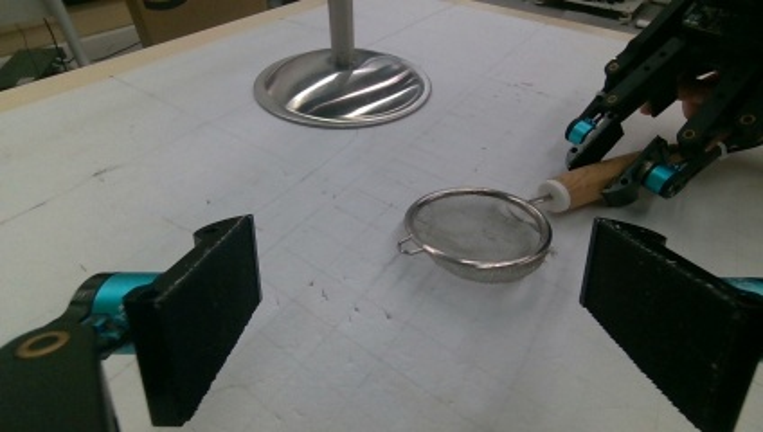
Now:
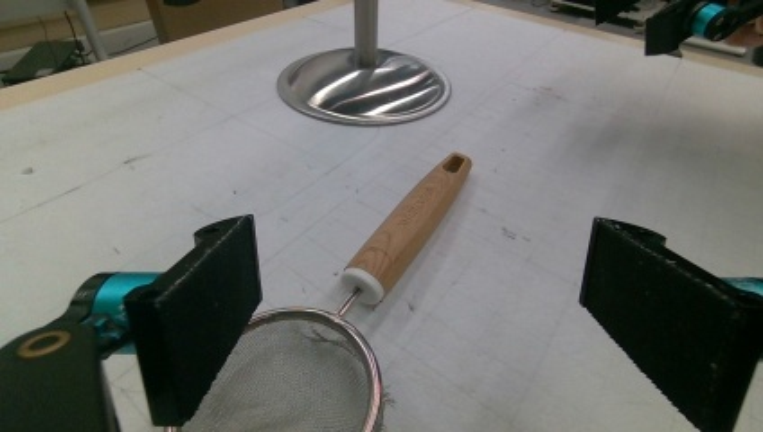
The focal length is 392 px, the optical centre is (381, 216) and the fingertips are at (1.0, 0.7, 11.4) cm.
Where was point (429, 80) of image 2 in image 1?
[408, 79]
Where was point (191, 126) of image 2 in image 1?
[164, 135]
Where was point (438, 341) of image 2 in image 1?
[416, 350]
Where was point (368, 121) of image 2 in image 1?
[346, 123]
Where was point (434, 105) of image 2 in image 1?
[413, 105]
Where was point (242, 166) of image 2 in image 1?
[216, 174]
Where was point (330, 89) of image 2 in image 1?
[308, 92]
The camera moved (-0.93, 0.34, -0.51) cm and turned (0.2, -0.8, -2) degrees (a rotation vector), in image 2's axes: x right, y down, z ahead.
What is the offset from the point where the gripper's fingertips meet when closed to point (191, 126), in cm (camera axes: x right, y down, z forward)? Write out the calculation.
In image 1: (164, 135)
Lens distortion: small
With the camera's turn undone = (164, 135) rotated by (-0.2, 0.8, 2) degrees = (174, 130)
Parallax in x = 174 - 191 = -17 px
Pixels from centre = 174 - 381 = -207 px
Depth = (focal length × move right - pixels from centre × move ahead) / parallax = (392 × (-0.93) - (-207) × (-0.51)) / (-17) = (-364.56 - 105.57) / (-17) = -470.13 / (-17) = 27.7 cm
Right of the camera = (x - centre x) × depth / focal length = (191 - 381) × 27.7 / 392 = -13.4 cm
Down from the camera = (y - centre y) × depth / focal length = (126 - 216) × 27.7 / 392 = -6.4 cm
Offset = (right, down, depth) - fingertips = (-13.4, -6.4, 27.7) - (1.0, 0.7, 11.4) = (-14.4, -7.1, 16.3) cm
Between the fingers? no
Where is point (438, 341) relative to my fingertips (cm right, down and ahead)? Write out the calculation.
In image 1: (416, 350)
Lens distortion: small
With the camera's turn undone = (416, 350) rotated by (-0.2, 0.8, 2) degrees = (417, 353)
Parallax in x = 417 - 438 = -21 px
Pixels from centre = 417 - 381 = 36 px
Depth = (focal length × move right - pixels from centre × move ahead) / parallax = (392 × (-0.93) - 36 × (-0.51)) / (-21) = (-364.56 - (-18.36)) / (-21) = -346.2 / (-21) = 16.5 cm
Right of the camera = (x - centre x) × depth / focal length = (438 - 381) × 16.5 / 392 = 2.4 cm
Down from the camera = (y - centre y) × depth / focal length = (341 - 216) × 16.5 / 392 = 5.3 cm
Offset = (right, down, depth) - fingertips = (2.4, 5.3, 16.5) - (1.0, 0.7, 11.4) = (1.4, 4.6, 5.1) cm
Between the fingers? no
